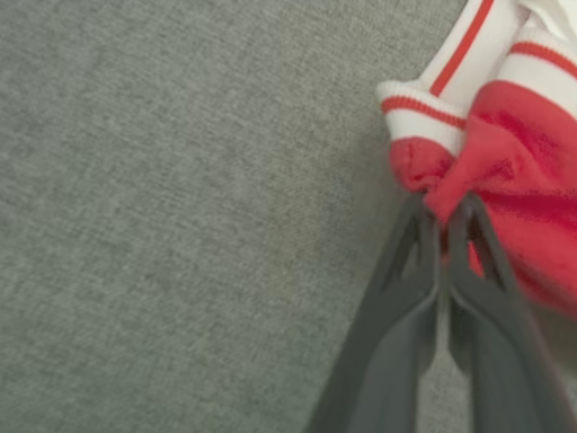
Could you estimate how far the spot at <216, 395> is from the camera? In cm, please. I'd estimate 11.6 centimetres.
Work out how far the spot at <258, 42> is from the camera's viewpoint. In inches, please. Its depth is about 5.6 inches.
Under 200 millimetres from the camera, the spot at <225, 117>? yes
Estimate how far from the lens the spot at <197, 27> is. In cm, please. Roughly 13.9 centimetres from the viewpoint.
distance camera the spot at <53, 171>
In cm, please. Roughly 12.3 centimetres.
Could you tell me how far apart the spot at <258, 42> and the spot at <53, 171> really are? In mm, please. About 55 millimetres.
